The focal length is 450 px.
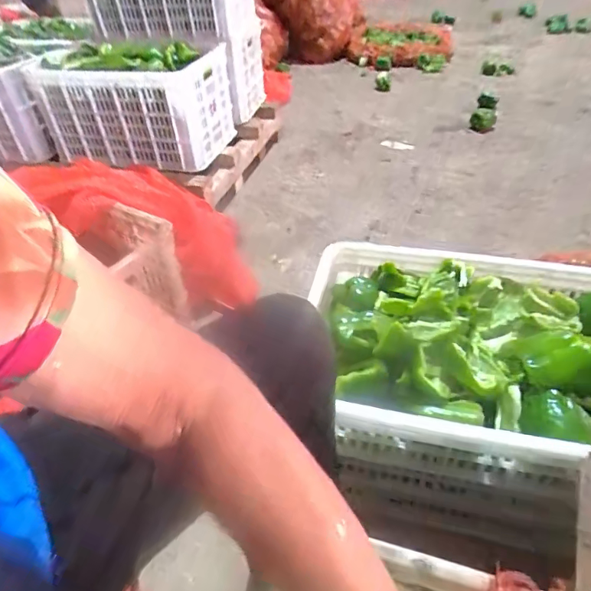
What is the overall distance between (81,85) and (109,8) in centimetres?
30.7

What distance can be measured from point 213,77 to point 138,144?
0.284 m

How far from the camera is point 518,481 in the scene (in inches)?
23.50

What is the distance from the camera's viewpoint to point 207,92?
4.207 ft

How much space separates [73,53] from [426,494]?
1464 millimetres

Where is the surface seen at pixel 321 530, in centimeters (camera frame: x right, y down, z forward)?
(1.4, 12.3, 23.6)

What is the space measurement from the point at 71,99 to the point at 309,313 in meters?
1.127

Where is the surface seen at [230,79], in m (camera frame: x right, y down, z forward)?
(-0.203, -0.680, 1.414)

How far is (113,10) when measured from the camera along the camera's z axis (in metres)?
1.322

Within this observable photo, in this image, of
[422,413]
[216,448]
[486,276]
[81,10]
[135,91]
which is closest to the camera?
[216,448]

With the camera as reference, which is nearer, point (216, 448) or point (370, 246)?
point (216, 448)

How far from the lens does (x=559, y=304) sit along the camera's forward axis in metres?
0.707

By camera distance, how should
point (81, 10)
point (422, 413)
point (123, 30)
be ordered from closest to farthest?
point (422, 413)
point (123, 30)
point (81, 10)

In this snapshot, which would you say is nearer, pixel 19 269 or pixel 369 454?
pixel 19 269

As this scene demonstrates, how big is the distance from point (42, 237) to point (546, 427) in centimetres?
56.3

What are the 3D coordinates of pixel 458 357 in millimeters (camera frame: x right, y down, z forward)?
(226, 87, 625)

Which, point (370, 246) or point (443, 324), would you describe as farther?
point (370, 246)

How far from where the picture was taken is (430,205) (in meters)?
1.416

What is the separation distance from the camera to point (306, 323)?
19.58 inches

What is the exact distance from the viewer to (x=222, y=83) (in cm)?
136.5

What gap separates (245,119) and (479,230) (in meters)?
0.882

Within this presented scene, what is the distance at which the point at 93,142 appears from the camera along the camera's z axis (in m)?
1.307

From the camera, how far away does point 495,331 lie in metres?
0.700
